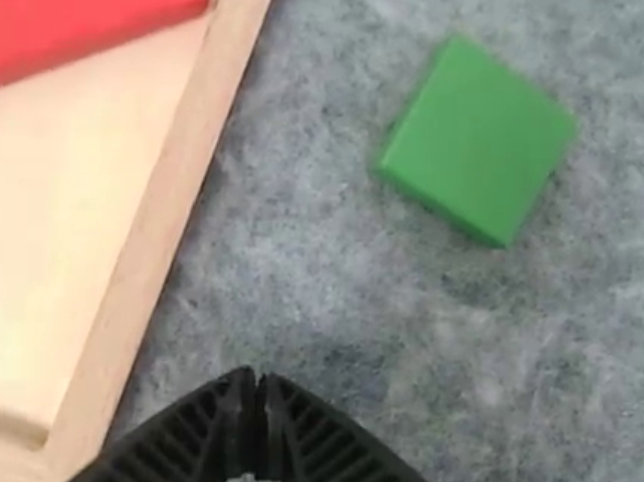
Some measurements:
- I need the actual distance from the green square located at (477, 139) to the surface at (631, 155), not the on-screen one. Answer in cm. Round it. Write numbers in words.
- Five centimetres.
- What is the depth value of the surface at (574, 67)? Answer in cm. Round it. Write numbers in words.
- Seventeen centimetres.
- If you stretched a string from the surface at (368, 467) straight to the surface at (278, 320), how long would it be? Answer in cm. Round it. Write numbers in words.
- Five centimetres.
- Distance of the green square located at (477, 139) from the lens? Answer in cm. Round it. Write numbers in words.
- Fifteen centimetres.
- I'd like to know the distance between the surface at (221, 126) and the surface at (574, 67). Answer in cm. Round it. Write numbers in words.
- Nine centimetres.
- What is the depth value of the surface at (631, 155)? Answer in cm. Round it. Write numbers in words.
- Seventeen centimetres.
